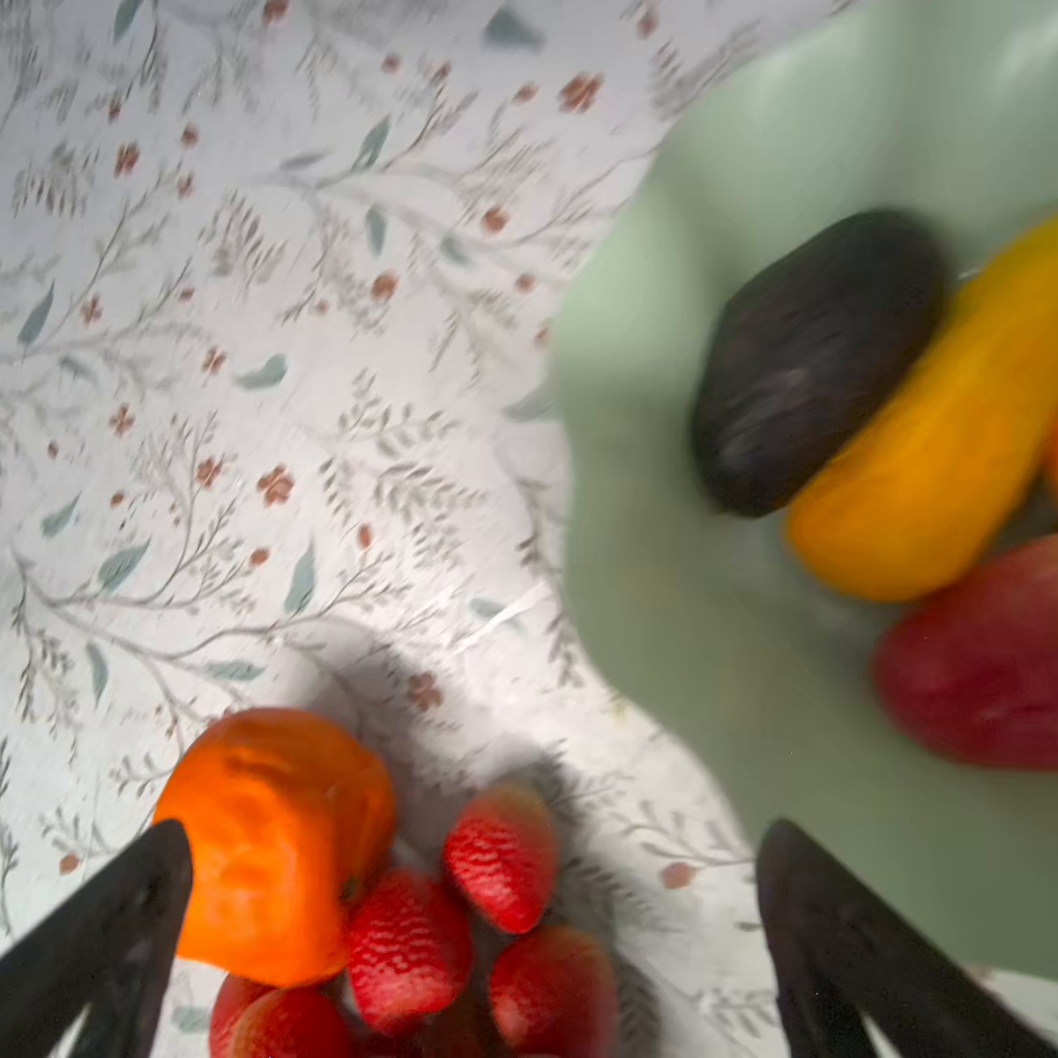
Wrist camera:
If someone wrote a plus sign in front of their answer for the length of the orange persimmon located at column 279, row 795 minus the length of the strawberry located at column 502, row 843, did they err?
no
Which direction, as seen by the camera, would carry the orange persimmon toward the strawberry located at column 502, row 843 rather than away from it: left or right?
right
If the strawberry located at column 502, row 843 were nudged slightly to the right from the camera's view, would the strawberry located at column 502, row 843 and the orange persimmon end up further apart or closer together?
further apart
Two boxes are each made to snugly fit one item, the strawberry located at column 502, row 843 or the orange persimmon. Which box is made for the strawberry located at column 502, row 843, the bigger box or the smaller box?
the smaller box
